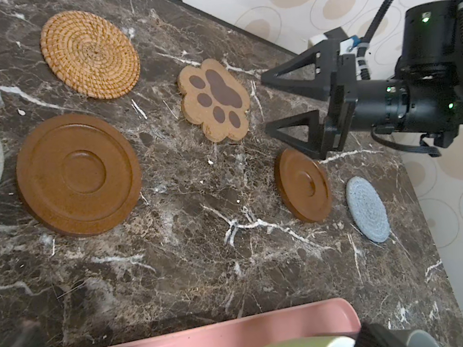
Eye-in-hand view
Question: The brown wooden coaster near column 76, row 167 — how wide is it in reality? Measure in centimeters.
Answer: 10.6 centimeters.

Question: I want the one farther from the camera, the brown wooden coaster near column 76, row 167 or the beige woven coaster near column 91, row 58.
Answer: The beige woven coaster.

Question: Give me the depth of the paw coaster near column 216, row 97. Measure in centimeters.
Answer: 43.0 centimeters.

